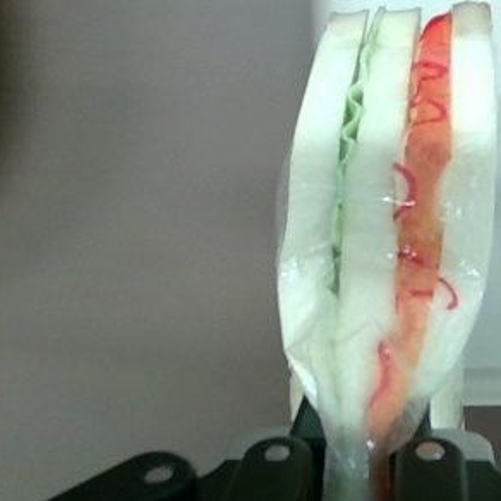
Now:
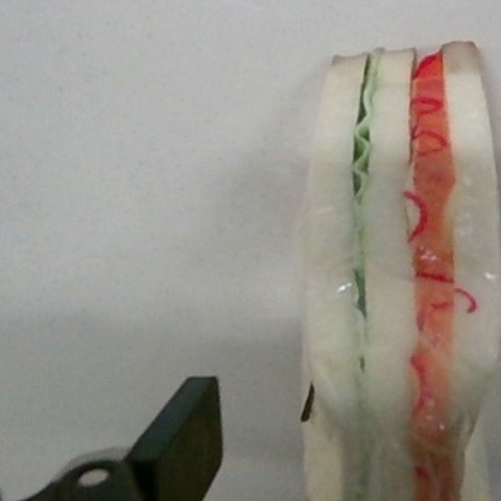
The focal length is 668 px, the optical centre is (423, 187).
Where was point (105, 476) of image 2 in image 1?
on the gripper
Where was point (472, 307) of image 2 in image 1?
moved
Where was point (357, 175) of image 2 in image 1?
moved
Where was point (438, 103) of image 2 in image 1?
moved
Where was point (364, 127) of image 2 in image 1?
moved
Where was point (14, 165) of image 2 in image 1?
hidden
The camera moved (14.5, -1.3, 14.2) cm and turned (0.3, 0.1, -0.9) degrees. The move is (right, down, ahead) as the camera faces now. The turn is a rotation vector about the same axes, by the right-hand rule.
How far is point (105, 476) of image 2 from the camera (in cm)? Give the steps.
Match in image 1: it moves with the camera, so can't triangulate
Estimated depth: about 11.0 cm
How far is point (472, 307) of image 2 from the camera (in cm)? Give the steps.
Match in image 1: it moved, so can't triangulate
Estimated depth: about 15.4 cm
